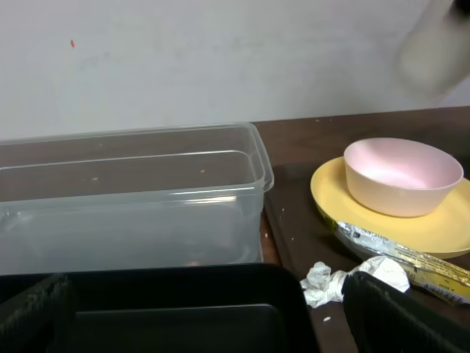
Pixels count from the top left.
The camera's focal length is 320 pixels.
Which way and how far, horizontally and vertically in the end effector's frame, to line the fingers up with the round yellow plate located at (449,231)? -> Right by 24.8 centimetres / down by 11.9 centimetres.
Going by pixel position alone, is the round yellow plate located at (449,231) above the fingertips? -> Yes.
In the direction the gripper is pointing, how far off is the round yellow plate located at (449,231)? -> 19.4 centimetres.
